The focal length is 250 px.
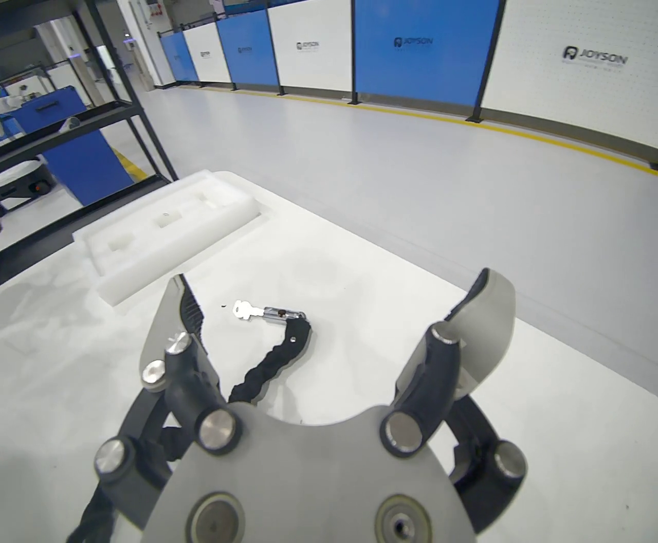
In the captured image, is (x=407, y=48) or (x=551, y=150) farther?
(x=407, y=48)

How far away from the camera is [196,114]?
3358 mm

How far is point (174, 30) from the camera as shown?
392.1cm

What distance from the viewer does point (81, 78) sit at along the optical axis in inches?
143.85

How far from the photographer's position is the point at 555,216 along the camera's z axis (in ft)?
4.221

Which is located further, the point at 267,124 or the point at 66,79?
the point at 66,79

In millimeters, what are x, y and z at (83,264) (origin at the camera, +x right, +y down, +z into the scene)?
(-386, 1, 391)

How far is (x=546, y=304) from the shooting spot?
95.9 cm

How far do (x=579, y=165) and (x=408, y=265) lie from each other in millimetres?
2226

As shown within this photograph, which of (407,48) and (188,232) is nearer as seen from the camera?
(188,232)

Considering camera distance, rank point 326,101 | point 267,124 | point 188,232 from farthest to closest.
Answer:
1. point 326,101
2. point 267,124
3. point 188,232

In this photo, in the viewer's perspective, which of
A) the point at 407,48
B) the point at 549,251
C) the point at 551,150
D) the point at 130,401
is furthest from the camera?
the point at 407,48

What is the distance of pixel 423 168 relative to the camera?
1782 mm

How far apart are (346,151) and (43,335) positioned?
7.140ft

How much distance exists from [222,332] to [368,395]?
0.201 metres

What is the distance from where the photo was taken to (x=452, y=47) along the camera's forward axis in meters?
2.009

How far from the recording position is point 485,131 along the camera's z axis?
2094 mm

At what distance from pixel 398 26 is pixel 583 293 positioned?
2.690 m

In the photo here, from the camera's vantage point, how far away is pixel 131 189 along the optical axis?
3.588 ft

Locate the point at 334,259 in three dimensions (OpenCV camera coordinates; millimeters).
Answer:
(25, -6, 397)

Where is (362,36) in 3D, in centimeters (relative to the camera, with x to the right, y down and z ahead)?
(46.5, -236.8, 243.7)

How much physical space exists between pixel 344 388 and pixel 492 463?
8.72 inches

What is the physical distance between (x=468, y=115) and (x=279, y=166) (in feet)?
6.253
